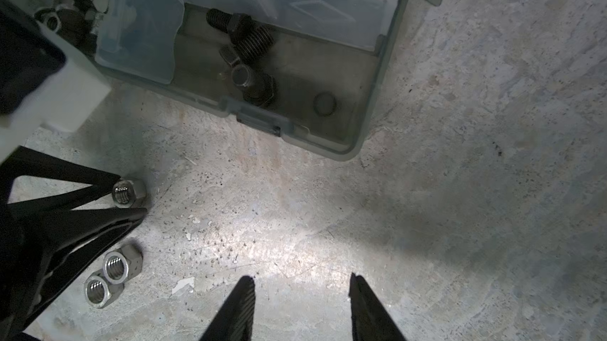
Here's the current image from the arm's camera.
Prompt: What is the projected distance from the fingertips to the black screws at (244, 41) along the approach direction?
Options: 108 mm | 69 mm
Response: 108 mm

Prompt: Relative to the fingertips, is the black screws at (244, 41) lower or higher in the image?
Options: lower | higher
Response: higher

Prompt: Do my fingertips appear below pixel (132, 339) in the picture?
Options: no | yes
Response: no

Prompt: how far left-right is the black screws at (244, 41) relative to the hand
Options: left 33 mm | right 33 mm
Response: left 33 mm

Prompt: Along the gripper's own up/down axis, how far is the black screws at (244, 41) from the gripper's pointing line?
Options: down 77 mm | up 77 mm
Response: up 77 mm

